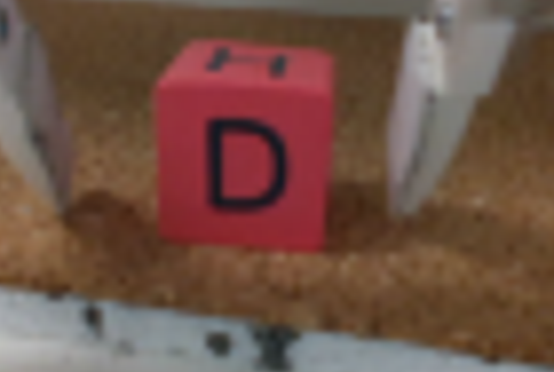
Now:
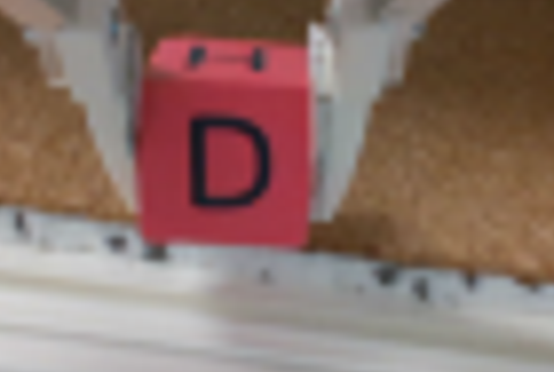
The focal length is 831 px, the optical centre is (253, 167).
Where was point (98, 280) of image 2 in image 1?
out of view
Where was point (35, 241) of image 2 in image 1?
[112, 339]
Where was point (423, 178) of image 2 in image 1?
out of view
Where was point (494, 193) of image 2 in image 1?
out of view
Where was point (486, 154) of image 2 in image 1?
out of view
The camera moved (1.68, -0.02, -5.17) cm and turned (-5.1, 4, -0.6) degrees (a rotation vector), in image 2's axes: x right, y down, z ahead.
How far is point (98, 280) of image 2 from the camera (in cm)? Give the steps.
Same point in image 1: out of view, so can't triangulate
Depth by eye ≈ 19.9 cm
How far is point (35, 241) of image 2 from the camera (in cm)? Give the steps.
Same point in image 1: (112, 339)
Lens distortion: small
Corrected for the turn = (112, 339) rotated by (5.1, -4, 0.6) degrees = (53, 263)
Disparity in y = 263 − 241 = 22 px
Pixels from centre = 263 − 167 = 96 px
Depth = (focal length × move down − pixels from centre × move ahead) ÷ disparity = (831 × (-0.02) − 96 × (-5.17)) ÷ 22 = (-16.62 − (-496.32)) ÷ 22 = 479.7 ÷ 22 = 21.8 cm
